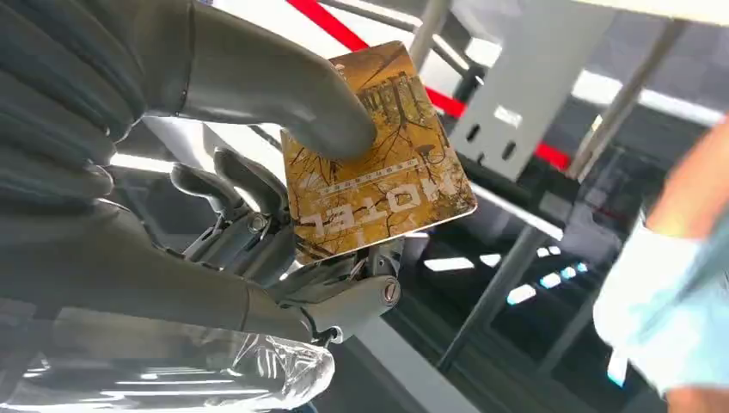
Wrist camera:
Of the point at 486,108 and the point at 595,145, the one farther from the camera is the point at 595,145.
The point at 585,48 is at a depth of 87.5 cm.
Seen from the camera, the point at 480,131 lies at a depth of 93.9 cm.
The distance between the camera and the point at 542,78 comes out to 90.0 cm.
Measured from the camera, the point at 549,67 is 89.6 cm away.
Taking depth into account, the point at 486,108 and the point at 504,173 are 17.1 cm apart.
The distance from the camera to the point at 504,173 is 91.2 cm.
